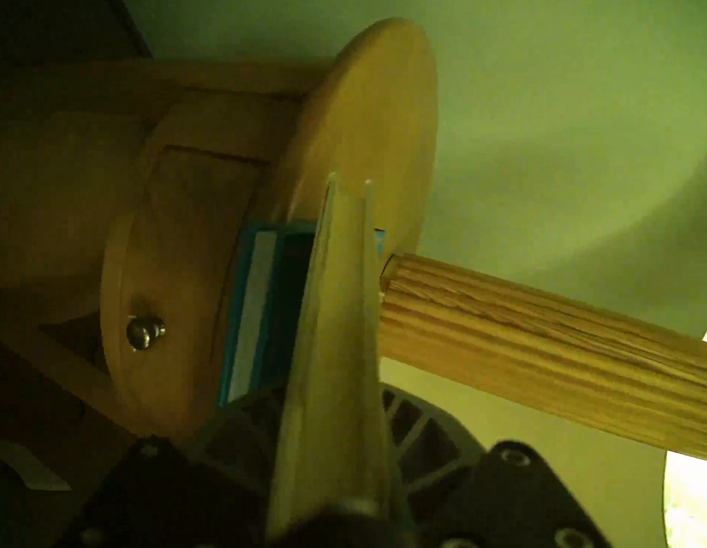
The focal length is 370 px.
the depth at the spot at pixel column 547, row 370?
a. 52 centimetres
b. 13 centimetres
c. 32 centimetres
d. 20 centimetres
c.
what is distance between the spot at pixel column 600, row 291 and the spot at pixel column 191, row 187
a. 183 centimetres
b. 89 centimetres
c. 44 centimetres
b.
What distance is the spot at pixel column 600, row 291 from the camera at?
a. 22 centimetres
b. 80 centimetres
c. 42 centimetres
b.
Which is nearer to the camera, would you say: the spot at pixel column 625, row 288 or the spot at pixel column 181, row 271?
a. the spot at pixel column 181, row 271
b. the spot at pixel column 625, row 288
a.
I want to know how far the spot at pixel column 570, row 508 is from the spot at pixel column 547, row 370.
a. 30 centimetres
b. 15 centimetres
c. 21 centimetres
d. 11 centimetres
a.
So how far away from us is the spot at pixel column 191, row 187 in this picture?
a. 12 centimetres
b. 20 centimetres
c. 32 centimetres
b.
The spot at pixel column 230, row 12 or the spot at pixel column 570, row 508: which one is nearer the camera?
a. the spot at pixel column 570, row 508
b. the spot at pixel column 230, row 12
a.
